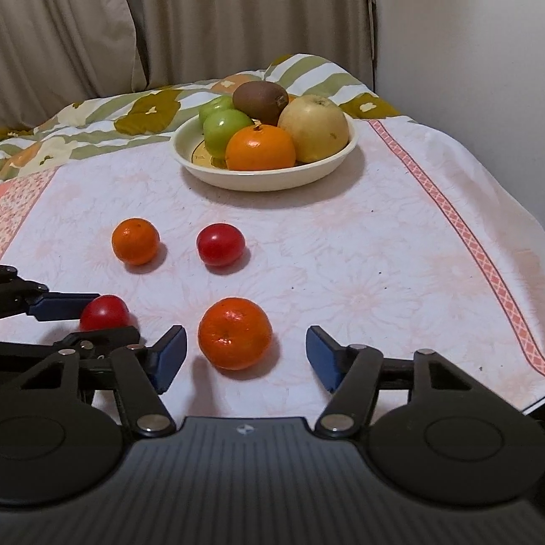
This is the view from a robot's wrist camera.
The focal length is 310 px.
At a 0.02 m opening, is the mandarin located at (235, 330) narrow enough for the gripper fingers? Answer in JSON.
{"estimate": false}
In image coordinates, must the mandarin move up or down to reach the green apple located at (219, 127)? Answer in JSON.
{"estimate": "up"}
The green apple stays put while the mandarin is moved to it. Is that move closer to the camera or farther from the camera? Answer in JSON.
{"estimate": "farther"}
